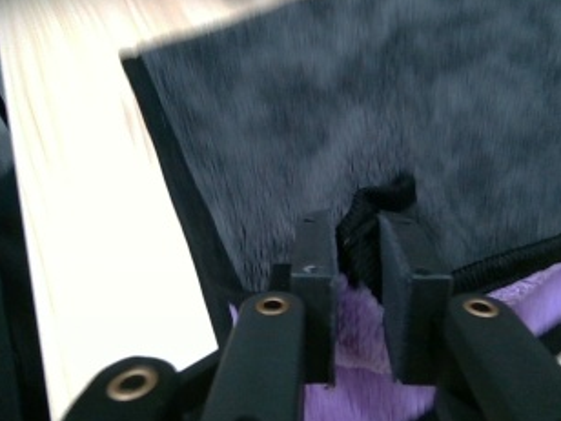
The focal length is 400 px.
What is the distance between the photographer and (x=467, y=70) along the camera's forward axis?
16.2 cm

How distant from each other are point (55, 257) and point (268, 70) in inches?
4.60

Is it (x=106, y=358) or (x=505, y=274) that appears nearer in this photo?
(x=505, y=274)

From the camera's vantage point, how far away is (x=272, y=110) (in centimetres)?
16.8

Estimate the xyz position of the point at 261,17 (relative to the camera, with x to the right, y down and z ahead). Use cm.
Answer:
(-0.9, -9.5, 19.6)

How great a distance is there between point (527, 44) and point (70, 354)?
21.8 centimetres

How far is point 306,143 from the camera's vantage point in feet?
0.499

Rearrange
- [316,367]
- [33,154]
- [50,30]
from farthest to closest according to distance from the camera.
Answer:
1. [50,30]
2. [33,154]
3. [316,367]

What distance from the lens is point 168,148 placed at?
172mm

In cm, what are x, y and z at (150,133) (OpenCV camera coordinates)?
(-5.7, -3.4, 18.0)

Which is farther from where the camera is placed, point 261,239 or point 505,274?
point 261,239

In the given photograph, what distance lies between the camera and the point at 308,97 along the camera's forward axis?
167 mm

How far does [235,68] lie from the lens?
0.184 metres

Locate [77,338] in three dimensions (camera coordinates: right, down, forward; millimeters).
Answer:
(-69, 43, 140)

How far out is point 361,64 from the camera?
170 millimetres

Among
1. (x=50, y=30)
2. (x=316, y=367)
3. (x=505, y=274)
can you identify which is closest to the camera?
(x=316, y=367)

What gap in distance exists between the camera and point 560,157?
0.401 ft

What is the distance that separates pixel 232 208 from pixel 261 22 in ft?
0.352

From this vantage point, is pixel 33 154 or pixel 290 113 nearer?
pixel 290 113

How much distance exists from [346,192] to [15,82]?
20.2 centimetres

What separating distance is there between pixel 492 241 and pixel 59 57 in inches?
9.56

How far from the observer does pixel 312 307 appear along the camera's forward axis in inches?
2.92
